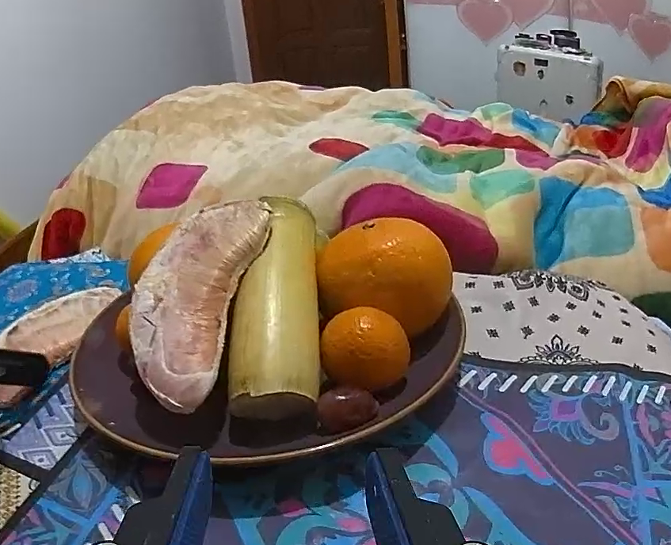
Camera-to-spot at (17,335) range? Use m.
Approx. 0.235 metres

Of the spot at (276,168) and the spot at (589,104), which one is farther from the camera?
The spot at (589,104)

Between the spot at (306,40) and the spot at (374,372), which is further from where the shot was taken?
The spot at (306,40)

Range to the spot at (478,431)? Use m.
Approx. 0.185 metres

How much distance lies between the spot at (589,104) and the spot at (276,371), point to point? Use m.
Approx. 1.647 metres

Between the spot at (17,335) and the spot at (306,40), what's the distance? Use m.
Approx. 2.657 metres

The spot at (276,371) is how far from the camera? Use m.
Approx. 0.170 metres

